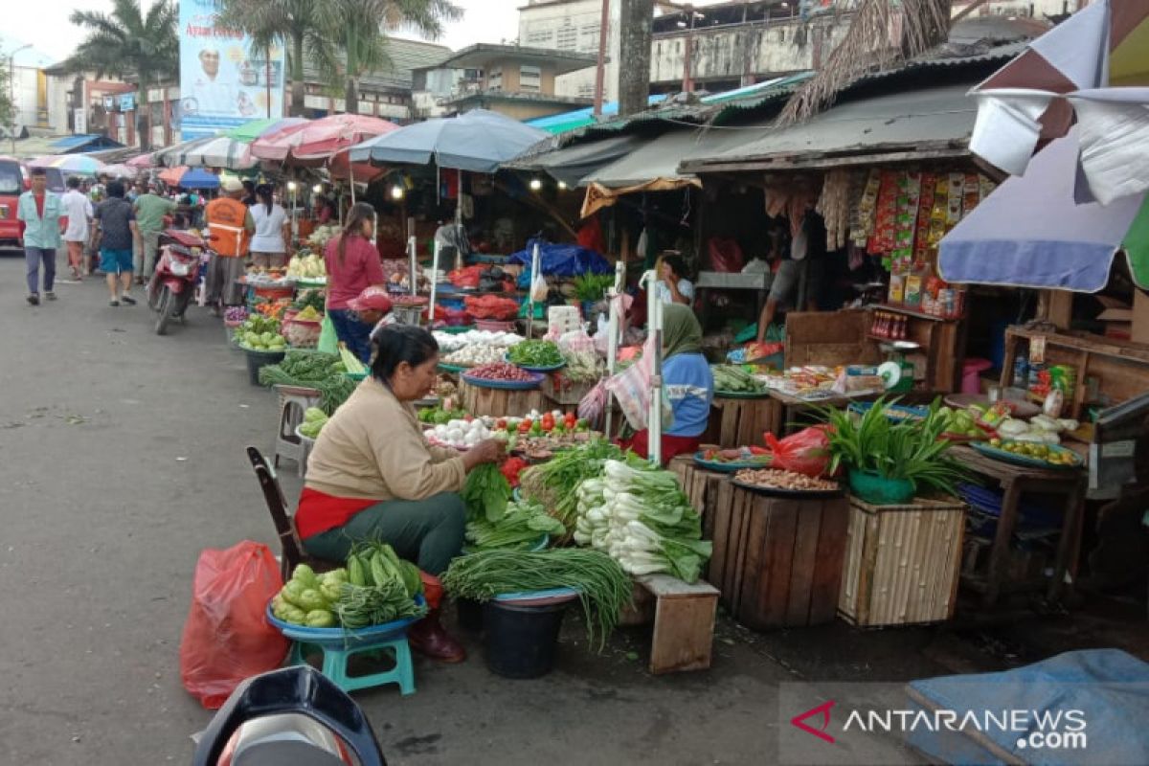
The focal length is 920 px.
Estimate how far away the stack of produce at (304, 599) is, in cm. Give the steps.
Endpoints: (271, 599), (339, 599)
Real span ≈ 28.9 cm
Span in the image = 339 − 271 = 68 px
Distance = focal length × real span ÷ span in the image = 920 × 28.9 ÷ 68 = 391.0 cm
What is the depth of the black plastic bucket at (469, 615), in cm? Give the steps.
Endpoints: (469, 599), (469, 632)
Real span ≈ 17.4 cm
Span in the image = 632 − 599 = 33 px
Distance = focal length × real span ÷ span in the image = 920 × 17.4 ÷ 33 = 485.1 cm
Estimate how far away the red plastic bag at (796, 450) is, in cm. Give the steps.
Endpoints: (764, 442), (829, 442)
Real span ≈ 35.6 cm
Span in the image = 829 − 764 = 65 px
Distance = focal length × real span ÷ span in the image = 920 × 35.6 ÷ 65 = 503.9 cm
